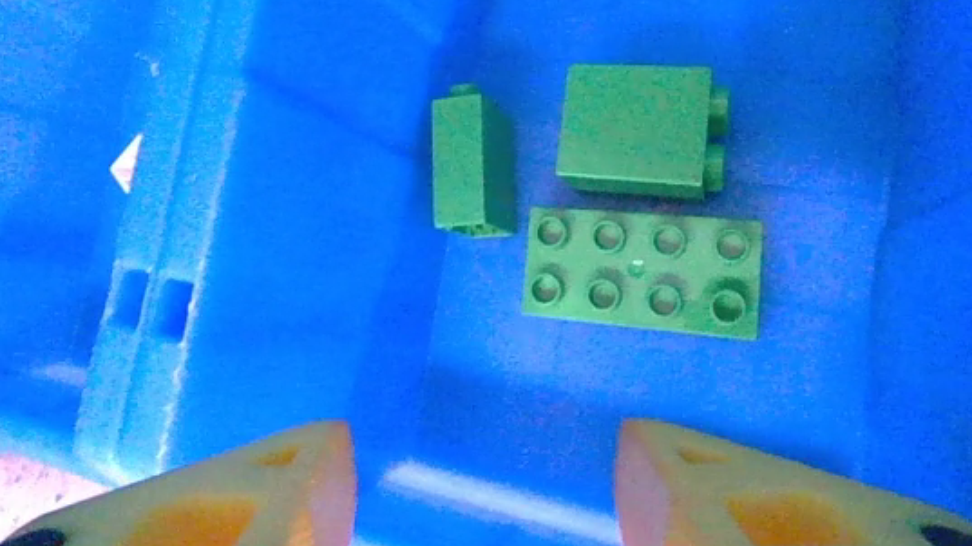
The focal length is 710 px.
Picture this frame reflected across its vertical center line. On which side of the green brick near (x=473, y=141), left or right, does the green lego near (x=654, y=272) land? left
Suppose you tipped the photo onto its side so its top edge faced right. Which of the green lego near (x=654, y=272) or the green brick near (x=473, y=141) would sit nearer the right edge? the green brick
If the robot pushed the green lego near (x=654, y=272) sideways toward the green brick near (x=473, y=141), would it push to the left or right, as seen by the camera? left
